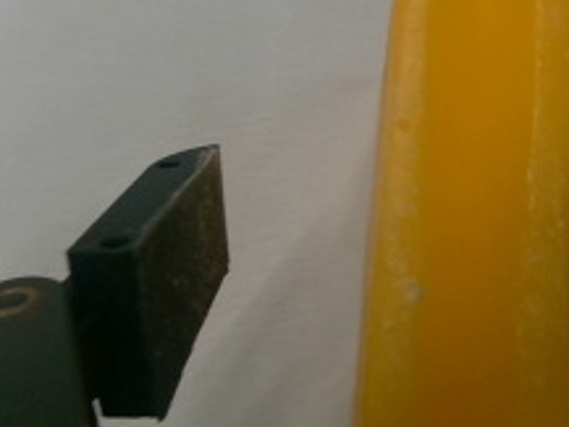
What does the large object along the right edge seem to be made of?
It seems to be made of smooth, slightly scuffed plastic.
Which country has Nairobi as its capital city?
Nairobi is the capital of Kenya.
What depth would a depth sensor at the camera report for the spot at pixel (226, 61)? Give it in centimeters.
About 15.8 cm
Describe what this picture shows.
A dark gripper finger on the left points toward a tall, smooth yellow-orange object on the right, against a plain pale grey background.
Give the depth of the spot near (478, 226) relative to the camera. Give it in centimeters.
About 7.7 cm
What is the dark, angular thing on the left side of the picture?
It looks like a finger of the robot's gripper.
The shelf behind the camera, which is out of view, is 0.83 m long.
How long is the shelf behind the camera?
The shelf is 0.83 m long.
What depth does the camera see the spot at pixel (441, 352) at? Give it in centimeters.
About 7.4 cm
